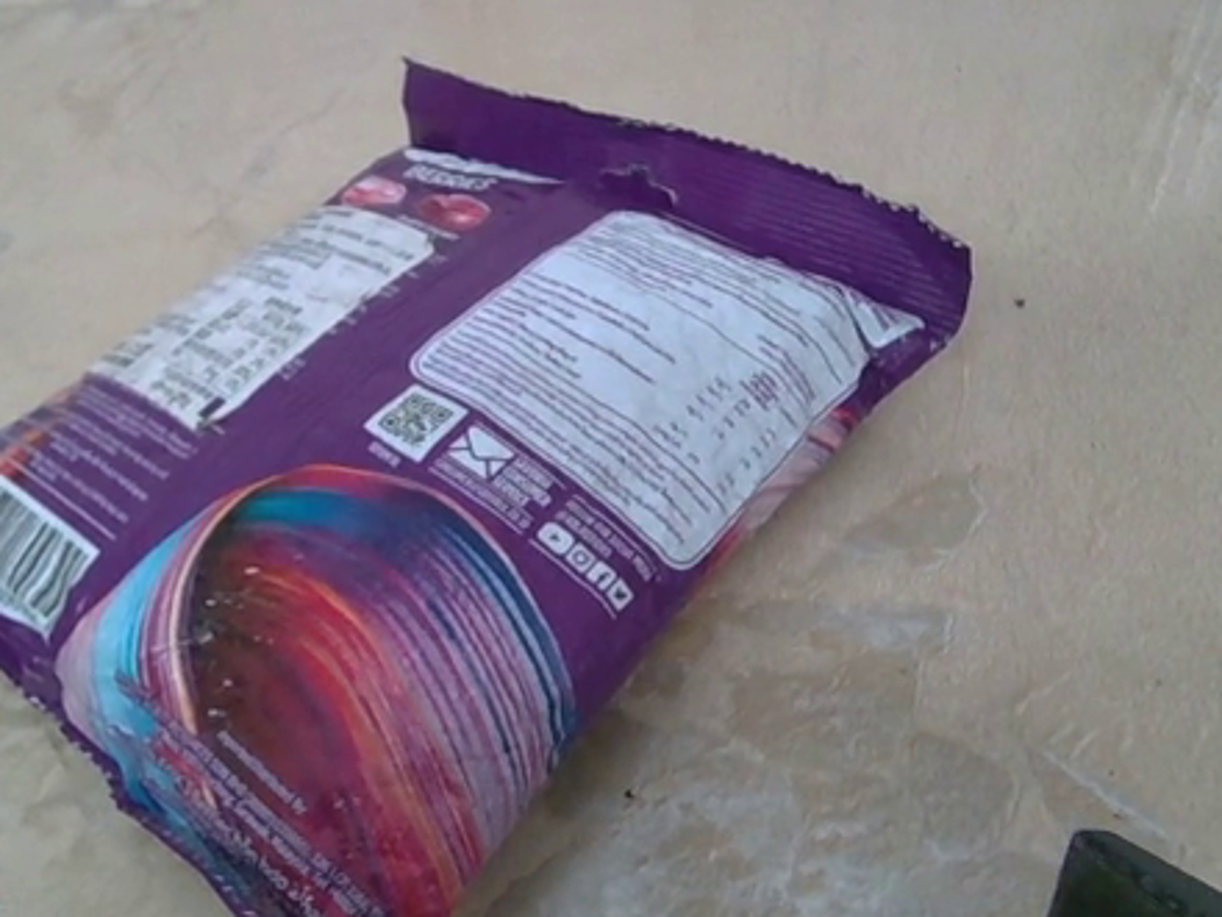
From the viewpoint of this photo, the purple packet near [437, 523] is 160 millimetres away.
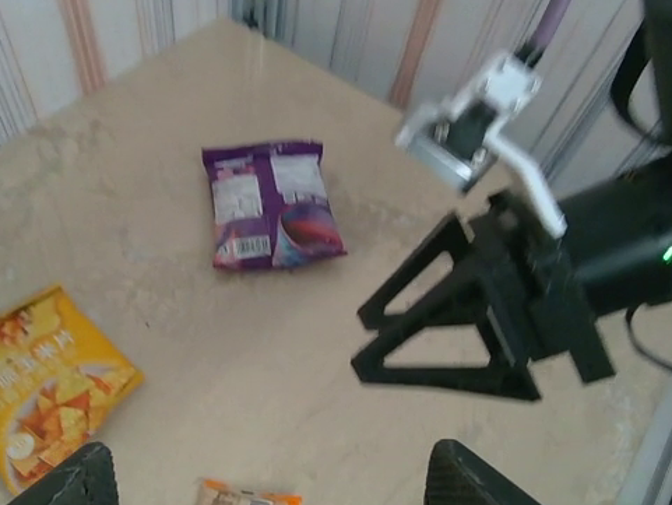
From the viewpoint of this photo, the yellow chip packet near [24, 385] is 451 millimetres away.
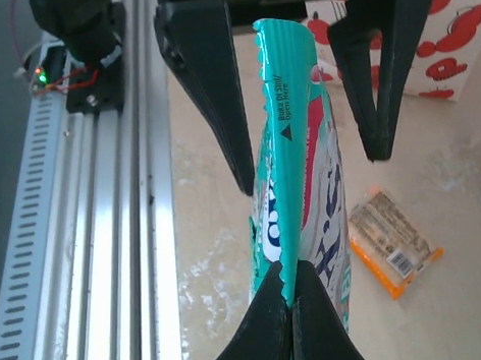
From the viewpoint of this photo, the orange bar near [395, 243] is 399 millimetres away.
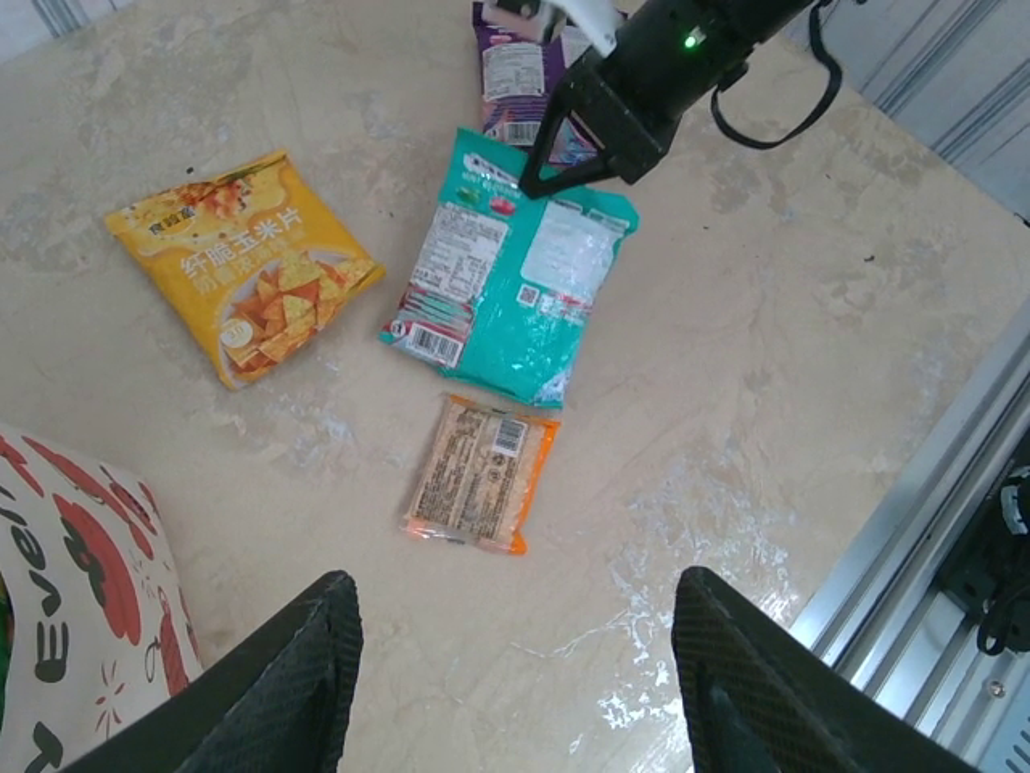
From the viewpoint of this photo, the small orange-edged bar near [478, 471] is 404 millimetres away.
